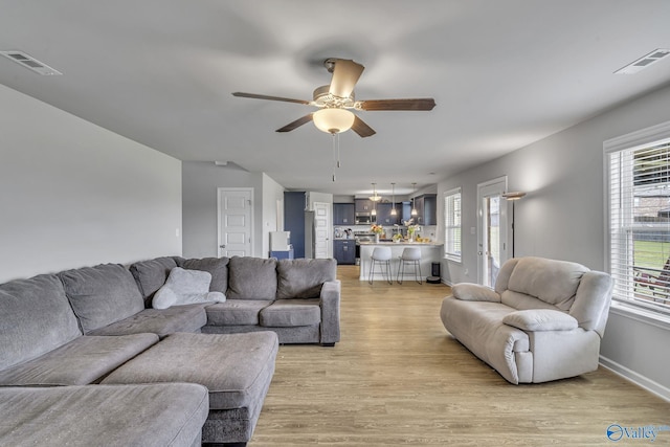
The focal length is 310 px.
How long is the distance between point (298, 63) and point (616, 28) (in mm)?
1818

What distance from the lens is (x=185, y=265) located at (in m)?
3.95

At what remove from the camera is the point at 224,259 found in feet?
13.2

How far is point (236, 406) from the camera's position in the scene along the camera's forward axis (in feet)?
5.56

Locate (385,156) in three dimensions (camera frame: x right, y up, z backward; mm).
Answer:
(799, 1055, -4926)

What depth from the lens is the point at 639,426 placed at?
6.63 ft

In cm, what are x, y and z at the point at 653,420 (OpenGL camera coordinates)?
(213, -131, -209)

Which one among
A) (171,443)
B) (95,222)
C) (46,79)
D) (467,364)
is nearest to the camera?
(171,443)

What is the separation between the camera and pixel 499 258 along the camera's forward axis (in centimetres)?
486

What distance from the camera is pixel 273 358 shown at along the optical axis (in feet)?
7.43

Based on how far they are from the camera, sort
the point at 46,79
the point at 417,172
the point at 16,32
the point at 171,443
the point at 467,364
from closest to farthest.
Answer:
the point at 171,443 < the point at 16,32 < the point at 46,79 < the point at 467,364 < the point at 417,172

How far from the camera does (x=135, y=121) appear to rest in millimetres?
3330

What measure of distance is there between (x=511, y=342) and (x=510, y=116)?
2.12 metres

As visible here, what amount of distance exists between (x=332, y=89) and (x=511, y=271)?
117 inches

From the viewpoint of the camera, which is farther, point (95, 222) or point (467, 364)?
point (95, 222)

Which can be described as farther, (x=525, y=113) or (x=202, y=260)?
(x=202, y=260)

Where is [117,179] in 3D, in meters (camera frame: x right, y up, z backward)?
(-2.65, 0.54, -3.81)

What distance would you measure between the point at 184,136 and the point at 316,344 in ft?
9.68

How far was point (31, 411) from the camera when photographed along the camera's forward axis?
1376mm

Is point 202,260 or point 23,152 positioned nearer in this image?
point 23,152

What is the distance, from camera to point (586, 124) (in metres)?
3.18

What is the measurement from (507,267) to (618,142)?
62.7 inches

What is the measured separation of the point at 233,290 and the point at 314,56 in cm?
285
